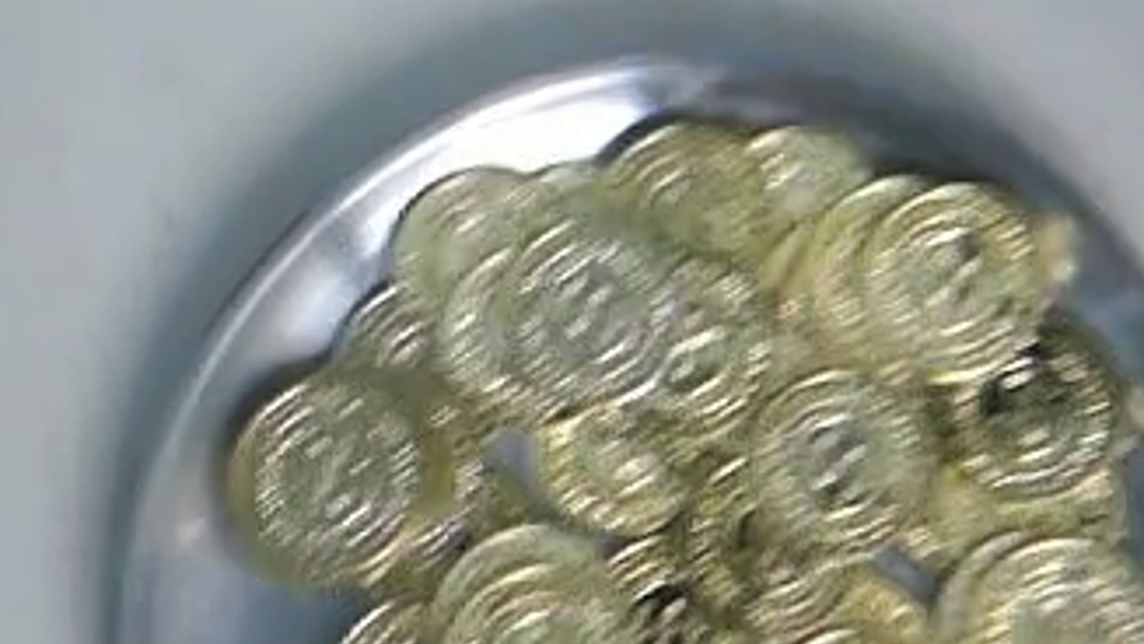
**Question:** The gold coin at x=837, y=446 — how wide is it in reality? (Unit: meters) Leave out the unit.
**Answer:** 0.033

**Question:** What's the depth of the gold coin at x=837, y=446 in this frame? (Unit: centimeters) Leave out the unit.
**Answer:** 31.7

